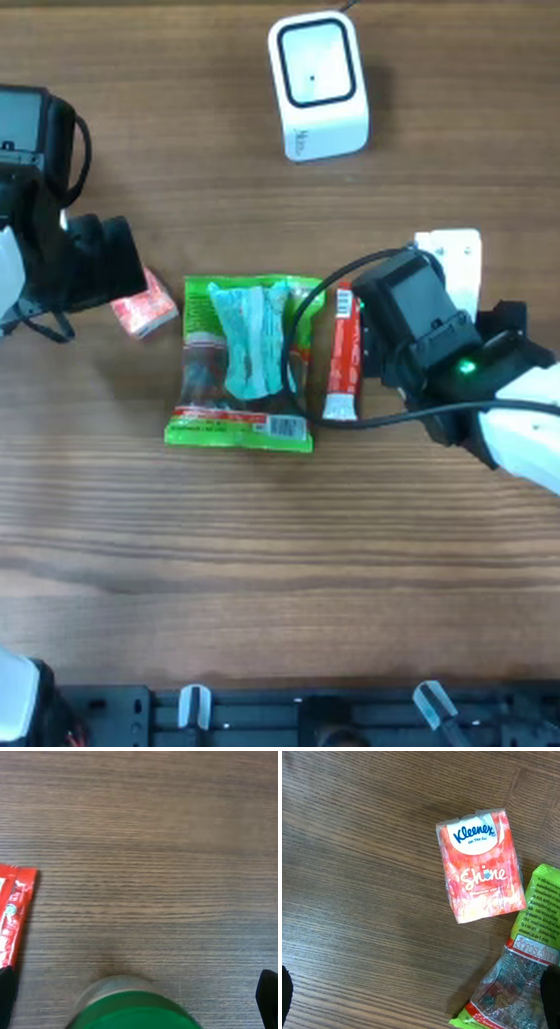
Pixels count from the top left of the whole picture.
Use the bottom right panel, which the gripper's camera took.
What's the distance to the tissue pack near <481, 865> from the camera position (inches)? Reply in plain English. The estimated depth of the tissue pack near <481, 865> from the camera is 7in.
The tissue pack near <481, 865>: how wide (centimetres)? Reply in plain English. The real width of the tissue pack near <481, 865> is roughly 5cm.
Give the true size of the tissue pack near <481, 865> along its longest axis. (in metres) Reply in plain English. In the real world, the longest dimension of the tissue pack near <481, 865> is about 0.07m.
